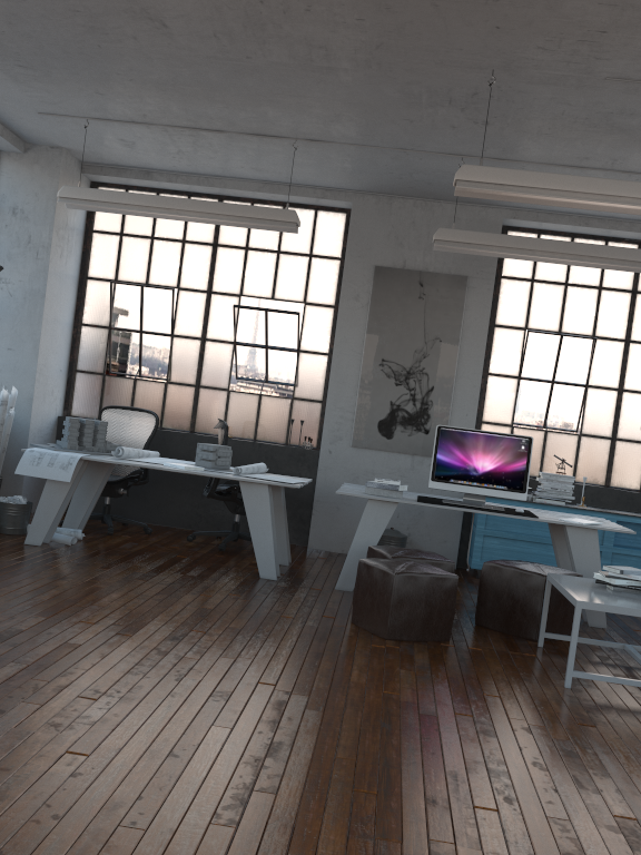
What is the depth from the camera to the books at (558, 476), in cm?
877.8
